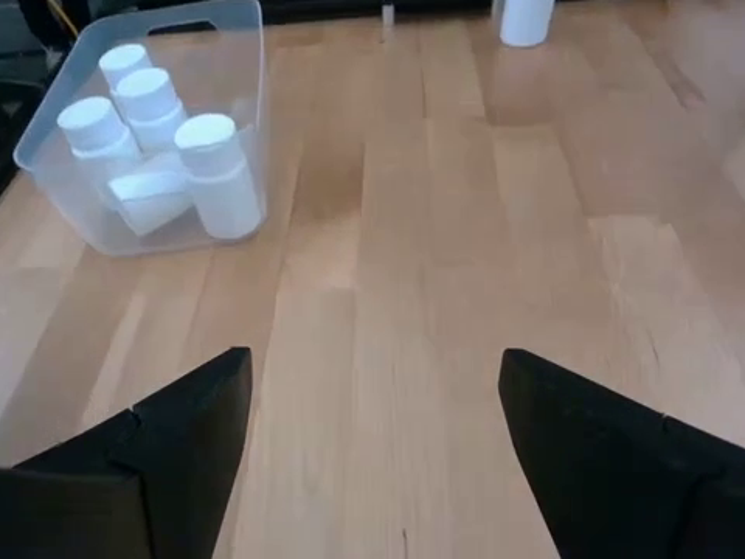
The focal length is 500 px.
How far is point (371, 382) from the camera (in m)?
0.255
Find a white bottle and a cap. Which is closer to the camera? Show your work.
White bottle: at (222, 185), depth ≈ 29.6 cm
Cap: at (126, 59), depth ≈ 36.0 cm
Comparison: 29.6 < 36.0
Closer to the camera: white bottle
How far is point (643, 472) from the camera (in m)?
0.063
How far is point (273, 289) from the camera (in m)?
0.303
